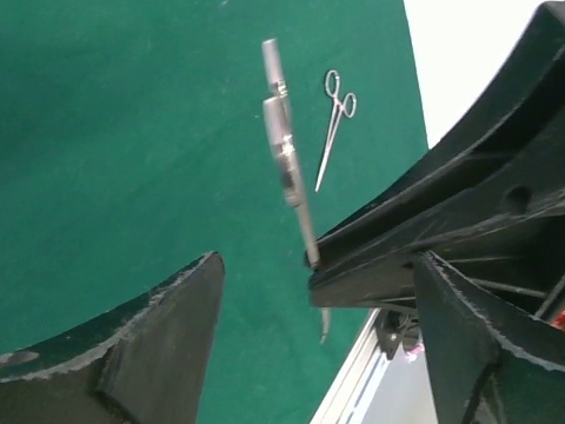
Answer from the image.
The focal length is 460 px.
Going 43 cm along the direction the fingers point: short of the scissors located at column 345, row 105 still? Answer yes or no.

No

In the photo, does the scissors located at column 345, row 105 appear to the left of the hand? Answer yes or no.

No

